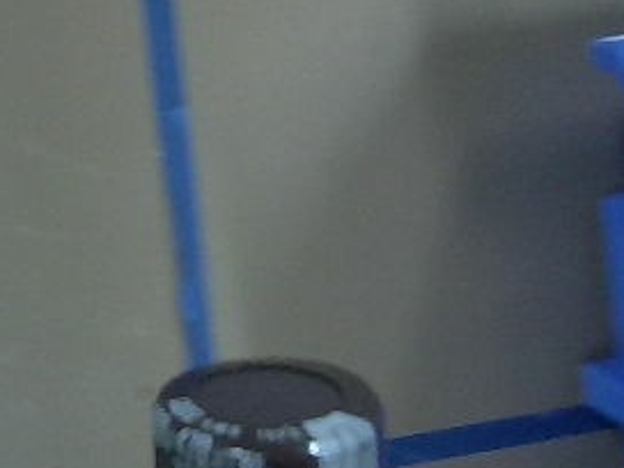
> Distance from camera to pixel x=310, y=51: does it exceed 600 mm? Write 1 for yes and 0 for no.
0
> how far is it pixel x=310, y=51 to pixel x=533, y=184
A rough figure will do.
82 mm
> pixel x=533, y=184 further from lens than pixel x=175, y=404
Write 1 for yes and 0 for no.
1
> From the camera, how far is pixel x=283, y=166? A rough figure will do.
322 mm
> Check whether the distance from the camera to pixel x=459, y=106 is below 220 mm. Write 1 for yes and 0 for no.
0
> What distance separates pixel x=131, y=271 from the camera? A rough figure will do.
315 mm
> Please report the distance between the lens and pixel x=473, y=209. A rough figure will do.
338 mm
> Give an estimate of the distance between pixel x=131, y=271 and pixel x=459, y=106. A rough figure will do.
113 mm
